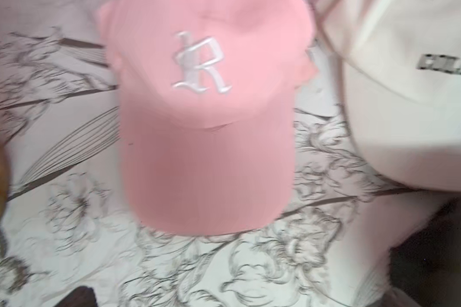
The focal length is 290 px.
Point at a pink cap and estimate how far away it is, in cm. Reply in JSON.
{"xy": [208, 30], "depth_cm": 20.3}
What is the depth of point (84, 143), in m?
0.28
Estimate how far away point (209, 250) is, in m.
0.25
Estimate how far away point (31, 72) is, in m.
0.30
